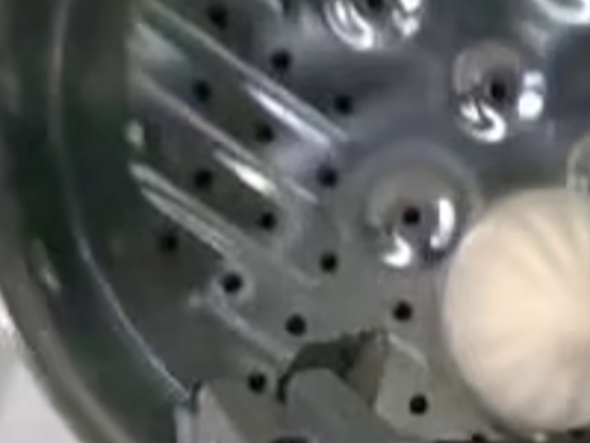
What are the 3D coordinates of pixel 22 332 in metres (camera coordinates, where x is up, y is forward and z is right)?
(-0.026, 0.266, -0.065)

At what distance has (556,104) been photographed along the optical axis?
323 mm

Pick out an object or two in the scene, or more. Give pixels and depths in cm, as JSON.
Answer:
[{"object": "baozi", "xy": [564, 311], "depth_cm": 29.5}, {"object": "steamer floor", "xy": [461, 19], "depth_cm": 32.1}]

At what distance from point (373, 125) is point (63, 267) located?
0.103 m

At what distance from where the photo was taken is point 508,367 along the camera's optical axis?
0.305m

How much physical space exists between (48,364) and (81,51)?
10.4 cm

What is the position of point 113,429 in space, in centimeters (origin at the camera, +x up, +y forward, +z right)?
(-5.2, 26.8, -4.3)

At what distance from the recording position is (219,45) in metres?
0.325

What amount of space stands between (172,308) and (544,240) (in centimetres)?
12.1

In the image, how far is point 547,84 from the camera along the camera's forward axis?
0.322m

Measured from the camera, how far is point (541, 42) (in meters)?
0.321

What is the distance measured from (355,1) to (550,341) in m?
0.128

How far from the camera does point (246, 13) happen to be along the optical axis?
12.74 inches

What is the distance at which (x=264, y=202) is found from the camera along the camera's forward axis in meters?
0.329

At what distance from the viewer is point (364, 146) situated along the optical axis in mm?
326
